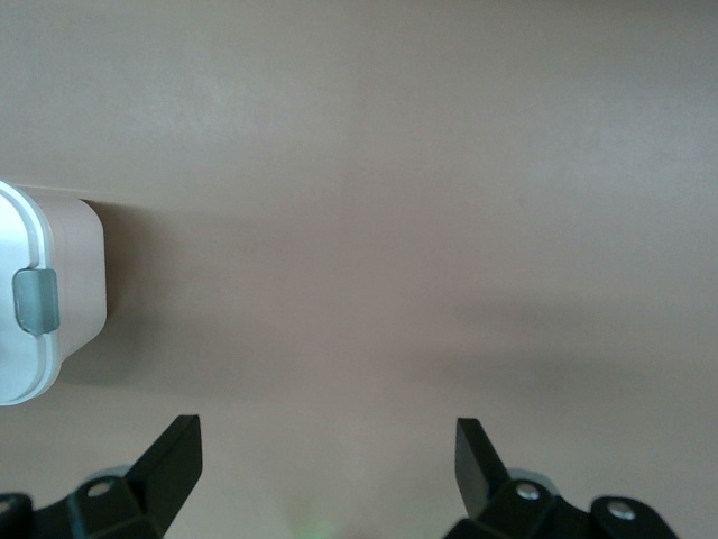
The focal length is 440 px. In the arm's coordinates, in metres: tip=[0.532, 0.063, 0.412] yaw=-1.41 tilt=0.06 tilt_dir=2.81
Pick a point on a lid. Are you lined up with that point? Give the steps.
Lid: pixel (30, 362)
Where the gripper would land: (359, 263)
Error right in the picture ≈ -0.328 m
Error up in the picture ≈ -0.071 m
Picture right, in the arm's axes = (cos(yaw), sin(yaw)) = (cos(-1.41), sin(-1.41)) = (0.160, -0.987)
Picture up, in the arm's axes = (-sin(yaw), cos(yaw)) = (0.987, 0.160)
Move = error right × picture right + error up × picture up = -0.328 × (0.160, -0.987) + (-0.071) × (0.987, 0.160) = (-0.123, 0.312) m
Target = tip + move = (0.532, 0.063) + (-0.123, 0.312) = (0.409, 0.375) m
Length of the move = √((-0.123)² + 0.312²) = 0.335 m
Lined up (within 0.02 m)? 0.335 ≥ 0.02, so no
